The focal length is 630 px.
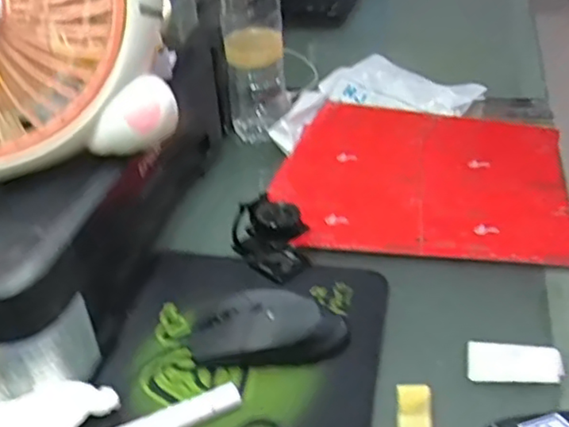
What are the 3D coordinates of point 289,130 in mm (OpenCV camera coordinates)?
(5, -88, 680)

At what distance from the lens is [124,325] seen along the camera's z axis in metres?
0.483

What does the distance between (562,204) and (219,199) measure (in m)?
0.399

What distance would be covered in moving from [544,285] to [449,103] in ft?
0.902

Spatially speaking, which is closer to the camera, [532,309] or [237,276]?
[532,309]

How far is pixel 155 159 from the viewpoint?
1.682 feet

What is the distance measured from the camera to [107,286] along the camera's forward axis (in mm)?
462

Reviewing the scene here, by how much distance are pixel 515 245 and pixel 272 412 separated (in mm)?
263

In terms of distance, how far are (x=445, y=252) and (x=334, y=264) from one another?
0.313ft

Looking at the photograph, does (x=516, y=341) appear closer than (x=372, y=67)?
Yes

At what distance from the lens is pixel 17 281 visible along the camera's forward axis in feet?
1.198

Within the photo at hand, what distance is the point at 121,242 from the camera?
48.6 centimetres

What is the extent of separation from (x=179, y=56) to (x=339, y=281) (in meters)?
0.268

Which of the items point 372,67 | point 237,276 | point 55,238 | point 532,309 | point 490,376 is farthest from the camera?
point 372,67

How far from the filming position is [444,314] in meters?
0.476

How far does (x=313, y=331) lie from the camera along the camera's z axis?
44.6 cm

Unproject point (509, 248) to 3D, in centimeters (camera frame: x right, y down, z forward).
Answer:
(19.0, 2.9, 54.4)

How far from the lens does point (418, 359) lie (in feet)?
1.453

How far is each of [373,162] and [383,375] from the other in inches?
10.53

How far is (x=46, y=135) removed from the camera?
0.411 metres

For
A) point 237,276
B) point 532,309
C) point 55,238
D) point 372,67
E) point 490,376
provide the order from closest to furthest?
point 55,238 < point 490,376 < point 532,309 < point 237,276 < point 372,67

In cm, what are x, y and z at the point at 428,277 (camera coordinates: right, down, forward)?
(11.6, 5.2, 51.4)

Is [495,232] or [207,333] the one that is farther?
[495,232]
